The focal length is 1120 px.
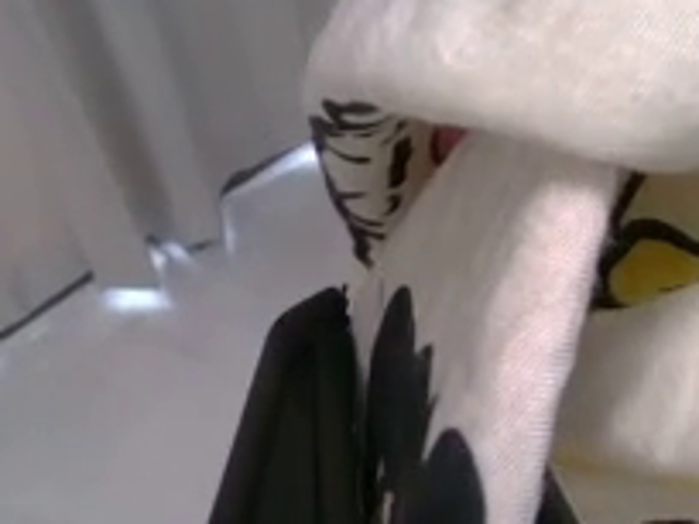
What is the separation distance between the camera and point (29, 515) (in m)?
1.409

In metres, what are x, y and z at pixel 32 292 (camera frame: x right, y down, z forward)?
(-0.472, 0.047, 1.625)

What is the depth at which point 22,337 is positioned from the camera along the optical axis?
1.623 metres

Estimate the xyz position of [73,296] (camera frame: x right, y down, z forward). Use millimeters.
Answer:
(-419, 54, 1663)

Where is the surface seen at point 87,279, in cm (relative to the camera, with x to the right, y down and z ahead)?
(-40.0, 2.8, 167.2)

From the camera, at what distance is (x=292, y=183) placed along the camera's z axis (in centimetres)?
179.0

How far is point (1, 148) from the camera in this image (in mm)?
1455

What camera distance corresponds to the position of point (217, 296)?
1.646 meters

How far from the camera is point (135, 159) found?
156.6cm

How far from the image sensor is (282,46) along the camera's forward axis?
1672 mm

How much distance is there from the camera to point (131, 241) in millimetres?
1595

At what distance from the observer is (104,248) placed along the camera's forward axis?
5.248 ft
